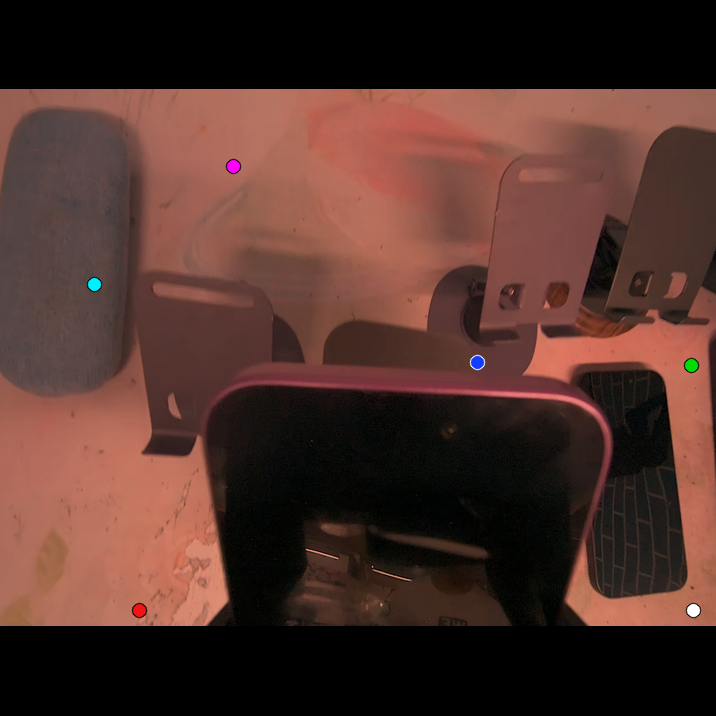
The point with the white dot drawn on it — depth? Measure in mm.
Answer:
234
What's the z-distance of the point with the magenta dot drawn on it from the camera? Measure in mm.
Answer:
285
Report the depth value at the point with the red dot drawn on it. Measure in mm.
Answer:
219
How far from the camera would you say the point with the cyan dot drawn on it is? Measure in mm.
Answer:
233
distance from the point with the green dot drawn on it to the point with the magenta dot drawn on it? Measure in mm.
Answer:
375
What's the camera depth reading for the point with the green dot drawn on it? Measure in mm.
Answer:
276
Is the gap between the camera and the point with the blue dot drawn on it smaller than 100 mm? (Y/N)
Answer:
N.
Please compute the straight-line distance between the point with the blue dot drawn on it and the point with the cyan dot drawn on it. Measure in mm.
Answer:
242
